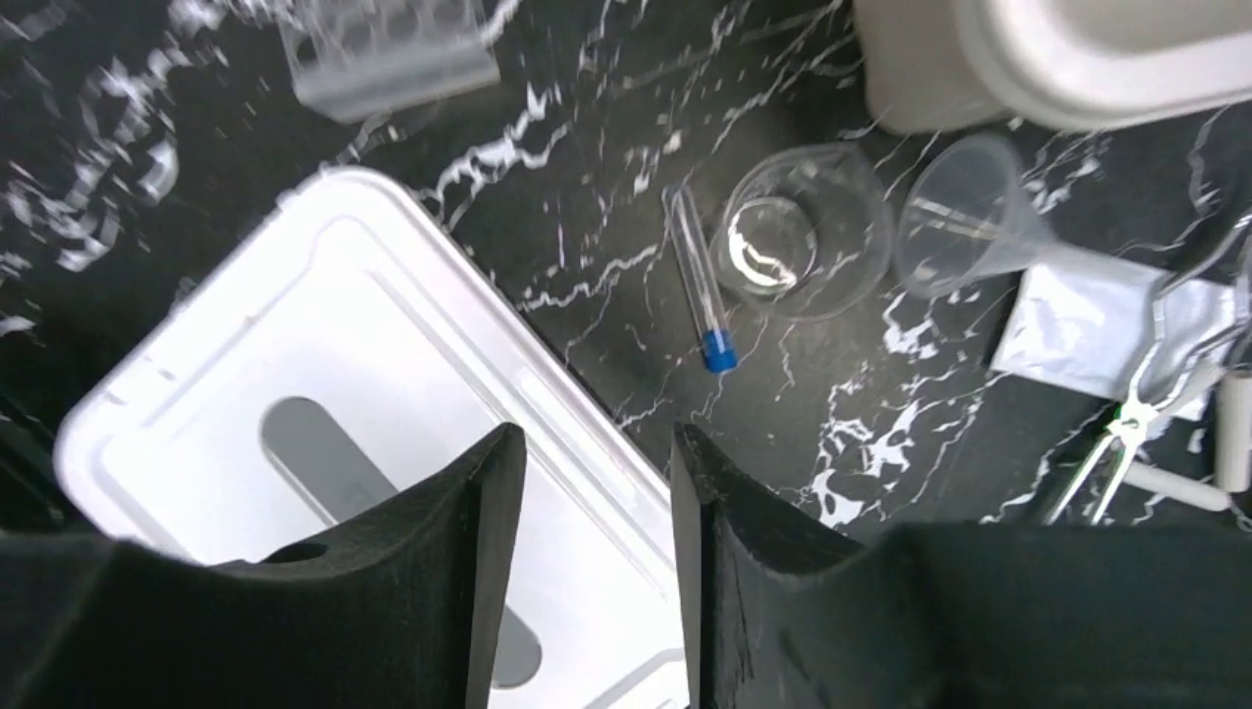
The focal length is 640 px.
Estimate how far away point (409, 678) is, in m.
0.07
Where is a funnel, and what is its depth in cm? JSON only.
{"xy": [976, 235], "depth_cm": 27.7}
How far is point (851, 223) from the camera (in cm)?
27.9
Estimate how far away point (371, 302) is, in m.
0.28
